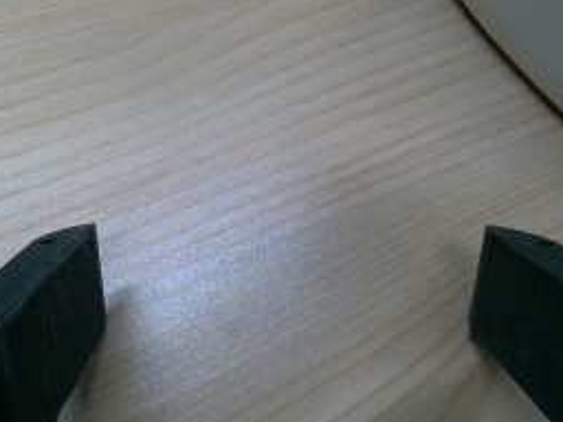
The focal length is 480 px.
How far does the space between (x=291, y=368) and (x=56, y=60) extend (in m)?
0.109

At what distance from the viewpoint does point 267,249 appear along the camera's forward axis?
110 millimetres

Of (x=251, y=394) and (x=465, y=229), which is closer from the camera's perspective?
(x=251, y=394)

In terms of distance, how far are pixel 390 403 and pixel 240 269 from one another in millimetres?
41

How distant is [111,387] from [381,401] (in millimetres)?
54

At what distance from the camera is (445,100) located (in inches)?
5.43

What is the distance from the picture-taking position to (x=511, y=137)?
5.24 inches

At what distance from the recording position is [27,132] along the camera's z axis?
0.121 metres

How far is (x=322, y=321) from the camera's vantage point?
102 millimetres

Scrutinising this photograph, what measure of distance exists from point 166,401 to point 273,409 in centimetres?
2.1

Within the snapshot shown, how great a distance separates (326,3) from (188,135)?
68 millimetres

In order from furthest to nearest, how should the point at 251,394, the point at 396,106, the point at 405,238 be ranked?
the point at 396,106, the point at 405,238, the point at 251,394

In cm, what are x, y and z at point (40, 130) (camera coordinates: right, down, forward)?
(-6.4, -2.1, 12.2)

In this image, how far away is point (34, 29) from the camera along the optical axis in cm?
14.0

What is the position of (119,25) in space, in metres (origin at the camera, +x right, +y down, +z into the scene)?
(-0.050, -0.057, 0.144)

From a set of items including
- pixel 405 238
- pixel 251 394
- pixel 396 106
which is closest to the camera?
pixel 251 394

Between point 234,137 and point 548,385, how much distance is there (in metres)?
0.087

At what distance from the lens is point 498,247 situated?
86 mm

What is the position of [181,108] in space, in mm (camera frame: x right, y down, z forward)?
(-27, -28, 129)

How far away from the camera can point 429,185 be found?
0.123m

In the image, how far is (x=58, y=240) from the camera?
0.079 metres

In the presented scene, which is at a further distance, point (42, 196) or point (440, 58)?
point (440, 58)
